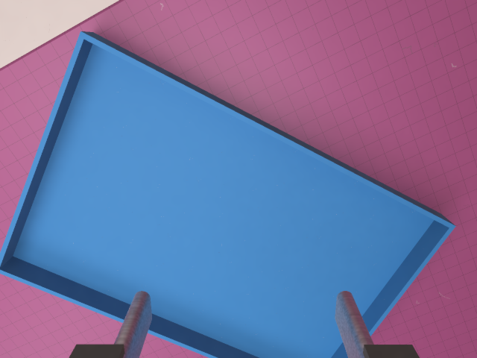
more remote of point [309, 93] and point [167, 289]: point [167, 289]
Distance (point [309, 93], the tray at pixel [206, 217]) (mm): 125
the tray at pixel [206, 217] depth (mm): 315
point [211, 1] depth (from camera) (mm): 265
